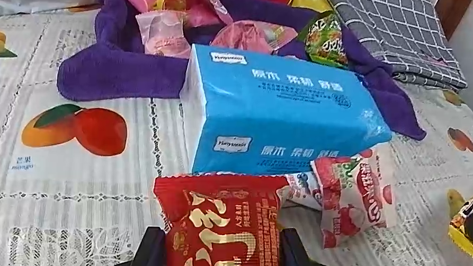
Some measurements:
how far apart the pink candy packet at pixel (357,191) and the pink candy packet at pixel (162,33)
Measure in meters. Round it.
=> Around 0.23 m
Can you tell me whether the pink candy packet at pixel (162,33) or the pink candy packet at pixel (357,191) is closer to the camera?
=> The pink candy packet at pixel (357,191)
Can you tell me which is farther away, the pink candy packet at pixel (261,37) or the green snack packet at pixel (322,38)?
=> The green snack packet
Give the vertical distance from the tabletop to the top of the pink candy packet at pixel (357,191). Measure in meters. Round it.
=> Around 0.04 m
